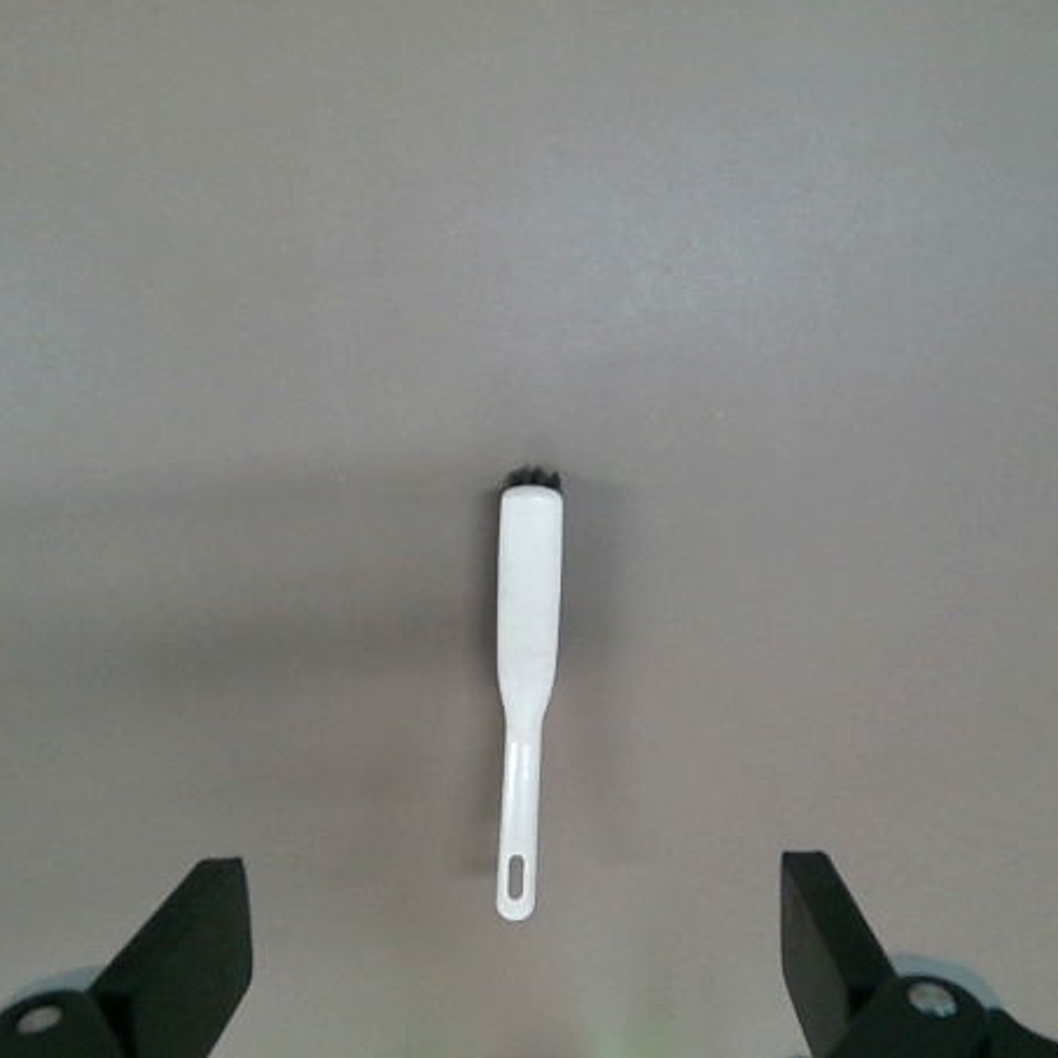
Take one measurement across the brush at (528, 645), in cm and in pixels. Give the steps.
True size: about 28.6 cm
Opposite edges: (527, 916), (530, 468)
Apparent size = sqrt((530 - 527)^2 + (916 - 468)^2) = 448 px
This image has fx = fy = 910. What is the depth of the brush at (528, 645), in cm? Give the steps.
Distance from the camera = focal length * true size / apparent size = 910 * 28.6 / 448 = 58.1 cm
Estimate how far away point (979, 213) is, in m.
0.573
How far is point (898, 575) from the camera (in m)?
0.622
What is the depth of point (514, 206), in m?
0.564
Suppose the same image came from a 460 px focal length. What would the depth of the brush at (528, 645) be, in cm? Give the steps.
Distance from the camera = focal length * true size / apparent size = 460 * 28.6 / 448 = 29.4 cm
